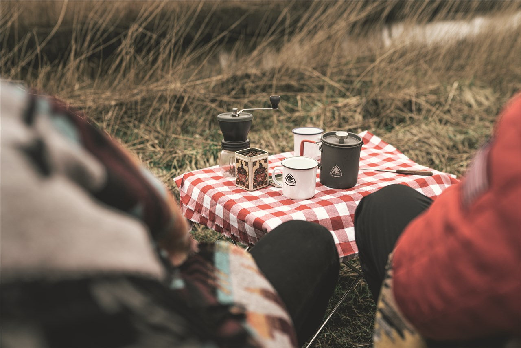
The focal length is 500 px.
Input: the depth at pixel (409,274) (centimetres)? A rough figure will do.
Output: Approximately 62 centimeters
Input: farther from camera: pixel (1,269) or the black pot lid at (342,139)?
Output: The black pot lid at (342,139)
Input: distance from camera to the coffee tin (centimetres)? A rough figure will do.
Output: Approximately 105 centimeters
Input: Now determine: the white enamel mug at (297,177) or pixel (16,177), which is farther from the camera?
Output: The white enamel mug at (297,177)
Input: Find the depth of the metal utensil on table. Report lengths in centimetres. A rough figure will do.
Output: Approximately 113 centimeters
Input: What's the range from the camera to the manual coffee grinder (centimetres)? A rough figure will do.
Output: Approximately 112 centimeters
